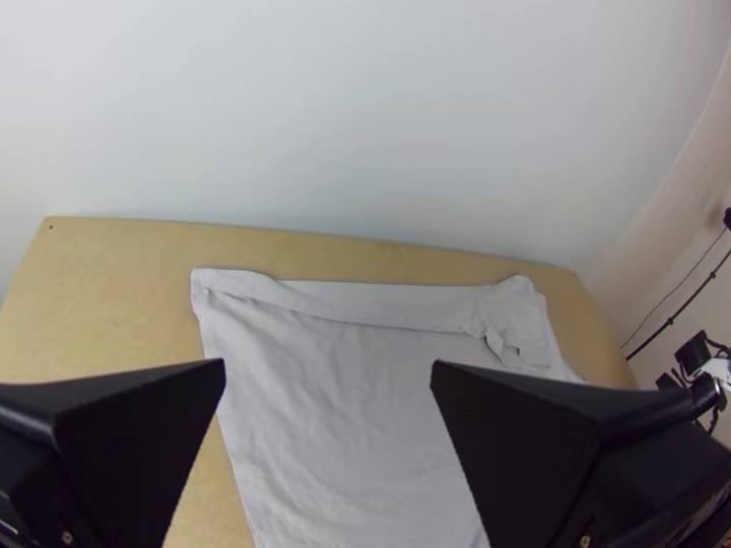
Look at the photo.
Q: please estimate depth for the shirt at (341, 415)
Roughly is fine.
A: 375mm
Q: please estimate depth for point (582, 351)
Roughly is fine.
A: 637mm
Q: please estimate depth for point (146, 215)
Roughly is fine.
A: 467mm
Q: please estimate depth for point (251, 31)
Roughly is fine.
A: 324mm
